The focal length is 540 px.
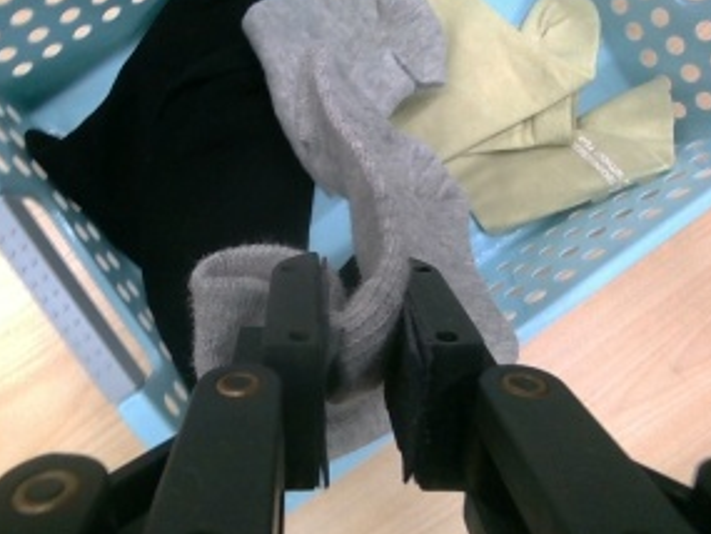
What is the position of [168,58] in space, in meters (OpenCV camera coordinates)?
(-0.085, -0.094, 0.237)

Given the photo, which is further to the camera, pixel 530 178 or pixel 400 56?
pixel 530 178

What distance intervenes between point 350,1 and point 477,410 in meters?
0.219

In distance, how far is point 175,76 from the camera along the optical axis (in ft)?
0.768

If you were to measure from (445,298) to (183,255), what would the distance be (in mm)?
176

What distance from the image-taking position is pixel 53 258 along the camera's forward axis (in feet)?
0.563

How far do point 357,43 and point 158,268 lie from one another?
13.4cm

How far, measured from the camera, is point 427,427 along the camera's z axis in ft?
0.266

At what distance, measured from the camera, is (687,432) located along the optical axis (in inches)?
12.73

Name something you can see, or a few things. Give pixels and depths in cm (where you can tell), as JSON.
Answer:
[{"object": "black garment", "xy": [183, 153], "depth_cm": 23.7}, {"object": "pale green sock", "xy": [542, 103], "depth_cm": 27.2}, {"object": "grey sock", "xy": [370, 126]}]

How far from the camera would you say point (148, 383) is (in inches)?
7.27

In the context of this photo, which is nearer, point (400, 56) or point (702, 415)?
point (400, 56)

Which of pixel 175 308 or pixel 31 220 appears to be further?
pixel 175 308

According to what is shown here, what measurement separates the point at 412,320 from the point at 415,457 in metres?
0.021

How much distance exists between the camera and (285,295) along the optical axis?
0.295ft

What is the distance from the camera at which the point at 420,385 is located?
0.080 m

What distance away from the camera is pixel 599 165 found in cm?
26.6

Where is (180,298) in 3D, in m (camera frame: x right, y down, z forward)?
(-0.078, 0.014, 0.236)
